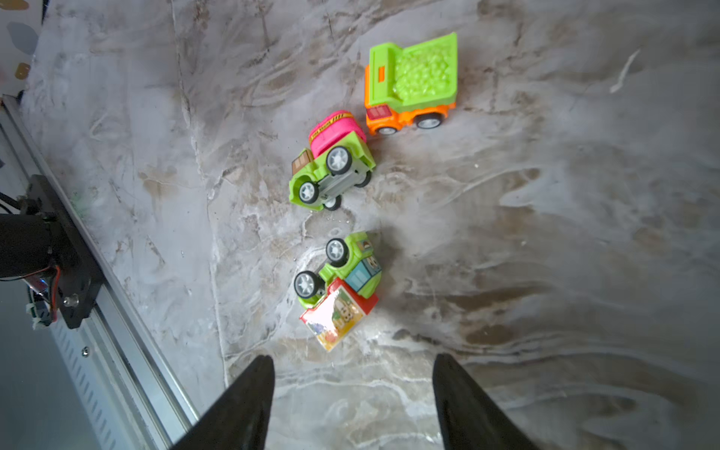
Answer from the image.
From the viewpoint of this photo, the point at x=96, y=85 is 0.28 m away.
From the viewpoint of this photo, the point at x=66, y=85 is 0.31 m away.
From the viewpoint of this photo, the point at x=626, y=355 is 0.10 m away.
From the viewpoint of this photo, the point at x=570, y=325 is 0.11 m away.
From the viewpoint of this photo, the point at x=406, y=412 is 0.13 m away.
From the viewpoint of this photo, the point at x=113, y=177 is 0.26 m away.
